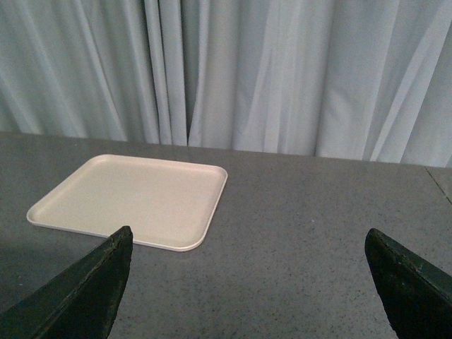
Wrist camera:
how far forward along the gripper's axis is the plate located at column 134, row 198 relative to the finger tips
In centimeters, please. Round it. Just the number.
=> 34
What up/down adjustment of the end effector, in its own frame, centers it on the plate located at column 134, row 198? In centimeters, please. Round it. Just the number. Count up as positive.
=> -23
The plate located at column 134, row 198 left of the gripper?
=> yes
